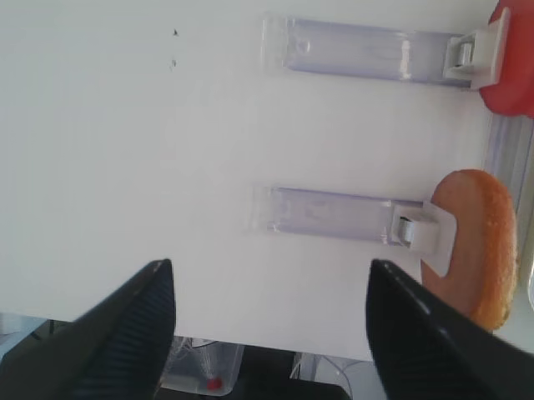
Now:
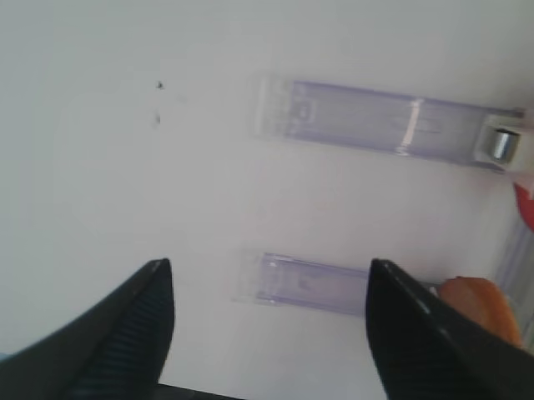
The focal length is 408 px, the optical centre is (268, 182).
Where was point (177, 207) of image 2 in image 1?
[191, 144]
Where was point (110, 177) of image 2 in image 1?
[130, 120]
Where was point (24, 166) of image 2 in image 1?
[50, 115]
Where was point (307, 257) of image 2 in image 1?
[311, 184]
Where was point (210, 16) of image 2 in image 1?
out of view
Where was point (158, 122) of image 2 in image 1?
[174, 66]
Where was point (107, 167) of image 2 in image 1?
[127, 111]
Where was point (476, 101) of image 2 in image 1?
[441, 29]
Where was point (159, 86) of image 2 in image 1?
[175, 33]
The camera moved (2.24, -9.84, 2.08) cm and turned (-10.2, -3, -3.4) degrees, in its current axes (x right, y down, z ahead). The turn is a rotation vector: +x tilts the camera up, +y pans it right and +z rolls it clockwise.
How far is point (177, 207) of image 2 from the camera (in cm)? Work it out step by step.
Same point in image 1: (191, 144)
Lens distortion: small
With the camera's turn undone = (191, 144) rotated by (10.2, 3, 3.4) degrees = (215, 65)
Parallax in y = 65 - 207 = -142 px
Pixels from centre = 65 - 182 = -117 px
Depth = (focal length · move down - pixels from centre · move ahead) / parallax = (408 · (-9.84) - (-117) · 2.08) / (-142) = (-4014.72 - (-243.36)) / (-142) = -3771.36 / (-142) = 26.6 cm
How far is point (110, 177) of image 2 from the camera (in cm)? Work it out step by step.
Same point in image 1: (130, 120)
Lens distortion: small
With the camera's turn undone = (130, 120) rotated by (10.2, 3, 3.4) degrees = (154, 37)
Parallax in y = 37 - 177 = -140 px
Pixels from centre = 37 - 182 = -145 px
Depth = (focal length · move down - pixels from centre · move ahead) / parallax = (408 · (-9.84) - (-145) · 2.08) / (-140) = (-4014.72 - (-301.6)) / (-140) = -3713.12 / (-140) = 26.5 cm
